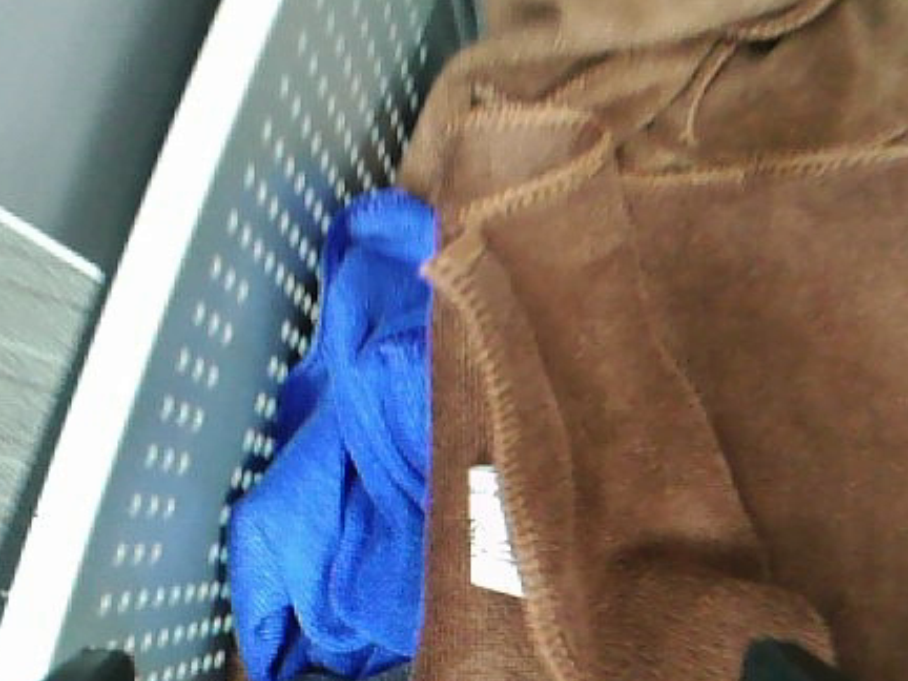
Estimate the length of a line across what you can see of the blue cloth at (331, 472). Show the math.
Real size ≈ 12.5 cm
Opposite edges: (320, 668), (347, 204)
Size in the image = √((347 - 320)² + (668 - 204)²) = 465 px
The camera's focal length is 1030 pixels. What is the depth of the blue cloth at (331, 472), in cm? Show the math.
Distance from the camera = focal length · real size / size in the image = 1030 · 12.5 / 465 = 27.7 cm
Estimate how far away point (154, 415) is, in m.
0.205
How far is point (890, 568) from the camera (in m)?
0.253
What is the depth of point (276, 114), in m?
0.219
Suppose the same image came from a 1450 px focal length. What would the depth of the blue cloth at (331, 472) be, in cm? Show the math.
Distance from the camera = focal length · real size / size in the image = 1450 · 12.5 / 465 = 39.0 cm
